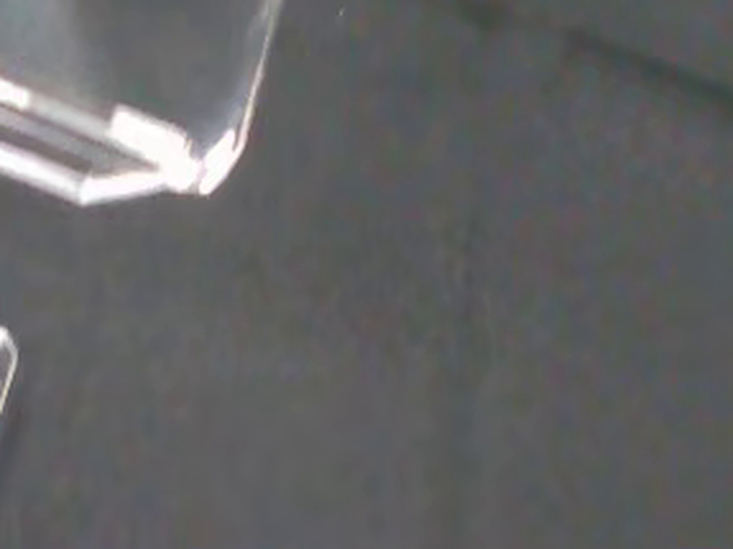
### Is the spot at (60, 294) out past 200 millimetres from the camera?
yes

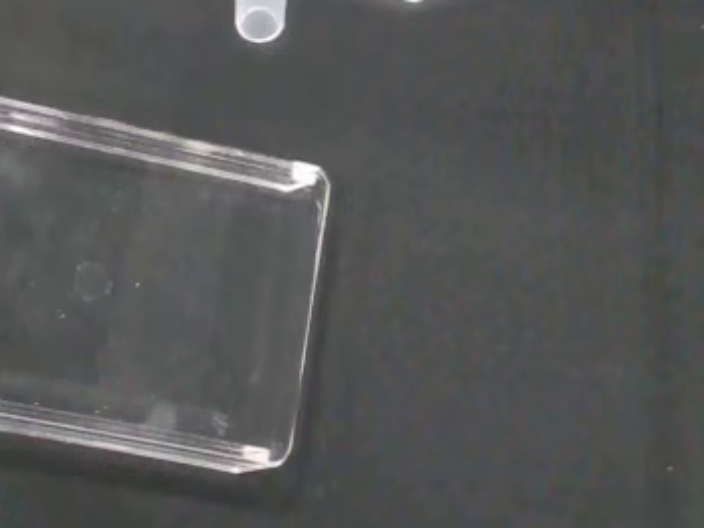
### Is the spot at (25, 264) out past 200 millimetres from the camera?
yes

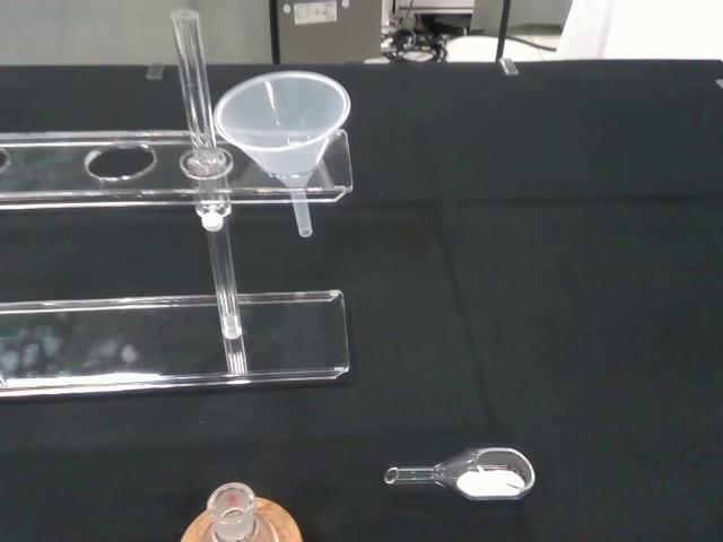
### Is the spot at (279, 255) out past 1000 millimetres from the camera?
no

